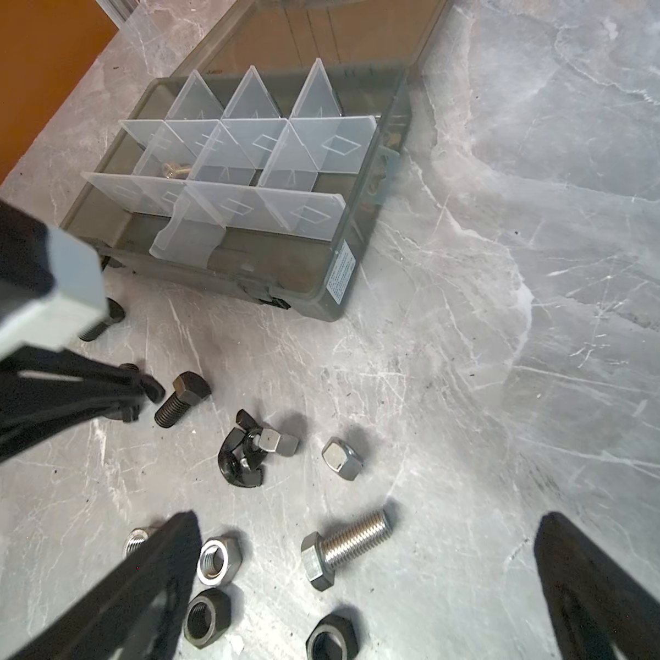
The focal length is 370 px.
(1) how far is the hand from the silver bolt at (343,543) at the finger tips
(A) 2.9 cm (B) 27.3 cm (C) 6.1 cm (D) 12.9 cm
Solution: D
